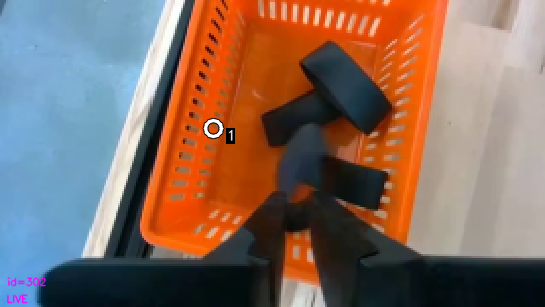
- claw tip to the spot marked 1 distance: 7.6 cm
